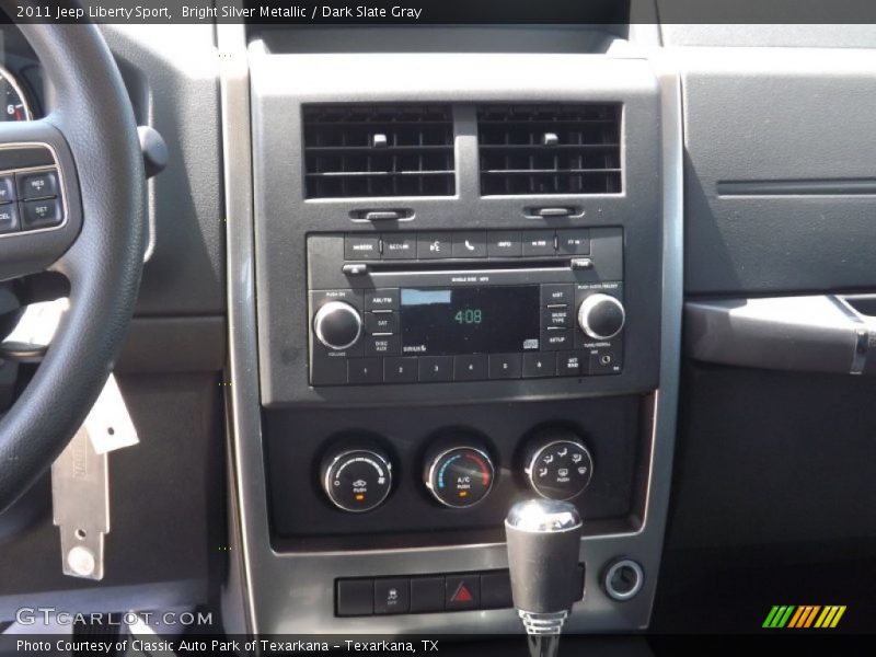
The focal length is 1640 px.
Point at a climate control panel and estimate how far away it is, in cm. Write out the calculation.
Location: (460, 470)
Edge pixels: (320, 479), (591, 461)
Size in pixels = √((591 - 320)² + (479 - 461)²) = 272 px
Real size ≈ 16.7 cm
Distance from the camera = focal length × real size / size in pixels = 1640 × 16.7 / 272 = 100.7 cm
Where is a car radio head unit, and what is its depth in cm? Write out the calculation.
Location: (463, 307)
Edge pixels: (310, 311), (621, 300)
Size in pixels = √((621 - 310)² + (311 - 300)²) = 311 px
Real size ≈ 18.6 cm
Distance from the camera = focal length × real size / size in pixels = 1640 × 18.6 / 311 = 98.1 cm
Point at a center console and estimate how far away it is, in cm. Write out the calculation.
Location: (453, 333)
Edge pixels: (418, 631), (484, 53)
Size in pixels = √((484 - 418)² + (631 - 53)²) = 582 px
Real size ≈ 35.1 cm
Distance from the camera = focal length × real size / size in pixels = 1640 × 35.1 / 582 = 98.9 cm
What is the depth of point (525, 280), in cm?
98.0
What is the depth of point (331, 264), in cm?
96.3
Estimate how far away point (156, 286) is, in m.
0.987
